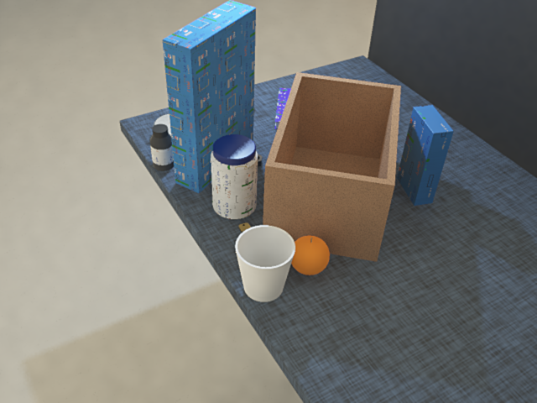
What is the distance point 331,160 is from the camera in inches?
47.04

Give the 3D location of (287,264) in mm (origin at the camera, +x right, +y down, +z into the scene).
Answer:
(28, 94, 867)

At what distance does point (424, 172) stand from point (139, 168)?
150.2 cm

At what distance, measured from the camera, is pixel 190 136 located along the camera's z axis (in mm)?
1027

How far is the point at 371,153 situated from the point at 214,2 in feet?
8.65

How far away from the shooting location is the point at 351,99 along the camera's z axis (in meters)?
1.13

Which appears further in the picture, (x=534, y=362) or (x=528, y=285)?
(x=528, y=285)

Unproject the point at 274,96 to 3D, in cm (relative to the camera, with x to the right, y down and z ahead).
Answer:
(1.5, -24.7, 137.7)

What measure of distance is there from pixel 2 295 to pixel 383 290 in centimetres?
135.6

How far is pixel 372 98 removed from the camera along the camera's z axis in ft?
3.66

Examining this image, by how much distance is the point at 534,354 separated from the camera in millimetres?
864

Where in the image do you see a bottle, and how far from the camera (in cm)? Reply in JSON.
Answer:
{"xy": [161, 148], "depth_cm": 111.8}

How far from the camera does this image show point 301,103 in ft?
3.79

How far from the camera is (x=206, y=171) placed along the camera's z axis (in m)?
1.10

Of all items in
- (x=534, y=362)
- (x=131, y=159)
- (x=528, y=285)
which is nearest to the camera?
(x=534, y=362)

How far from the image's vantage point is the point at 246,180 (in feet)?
3.28

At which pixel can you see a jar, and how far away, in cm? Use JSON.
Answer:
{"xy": [234, 176], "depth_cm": 98.5}

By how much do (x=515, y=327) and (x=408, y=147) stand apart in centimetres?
37.5

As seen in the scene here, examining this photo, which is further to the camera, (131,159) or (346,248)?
(131,159)
